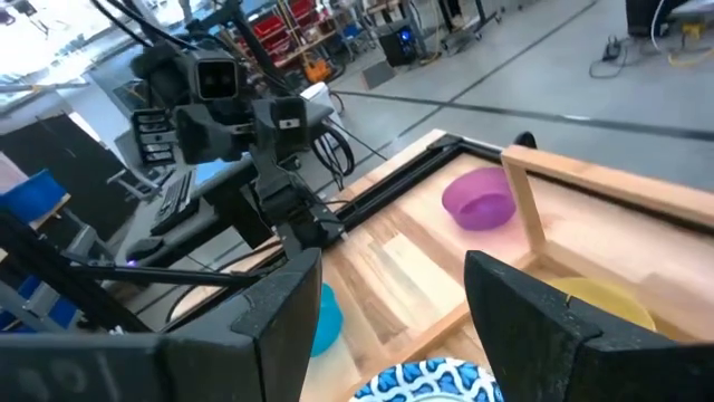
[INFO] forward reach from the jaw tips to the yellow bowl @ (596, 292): 198 mm
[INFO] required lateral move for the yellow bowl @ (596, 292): right
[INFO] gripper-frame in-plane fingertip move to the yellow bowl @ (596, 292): right by 216 mm and down by 144 mm
